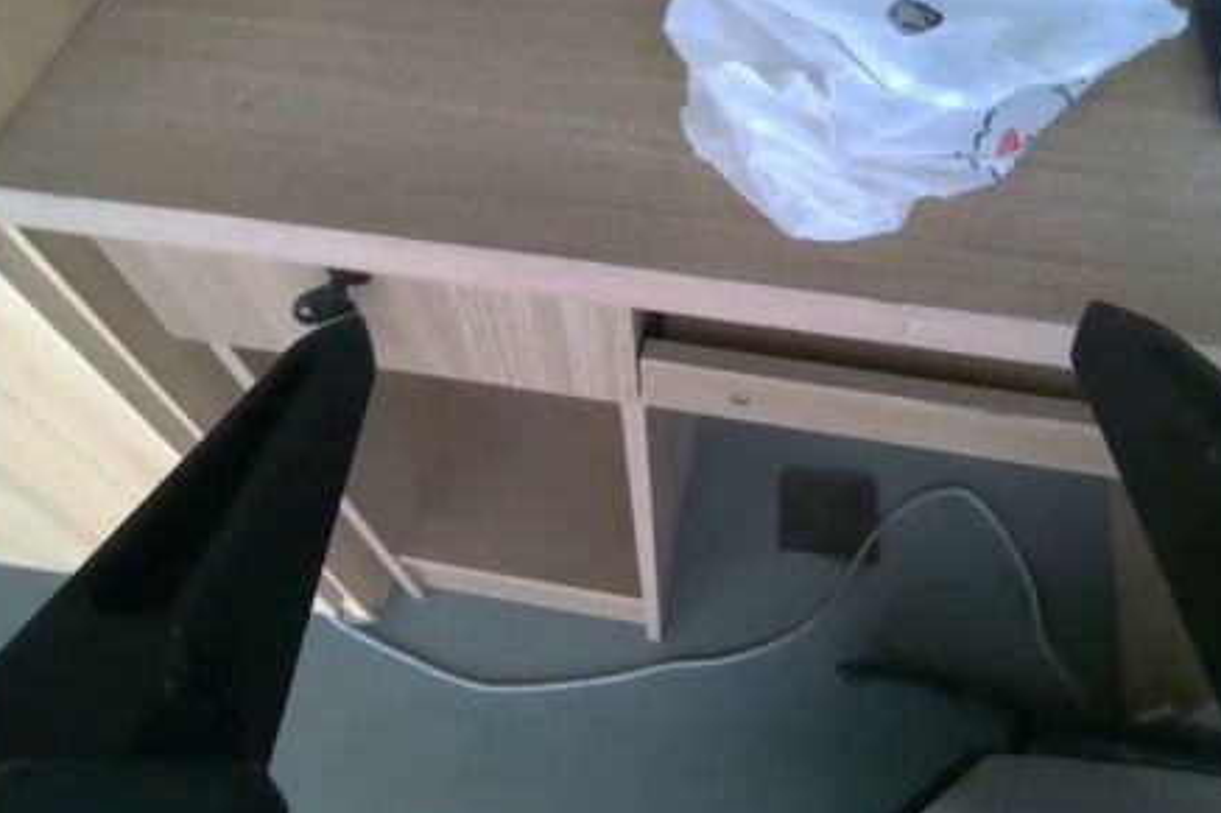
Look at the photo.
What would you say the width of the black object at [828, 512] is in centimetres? approx. 11.9cm
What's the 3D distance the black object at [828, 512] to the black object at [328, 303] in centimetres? approx. 76.7cm
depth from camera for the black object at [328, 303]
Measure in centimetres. approx. 44.7cm
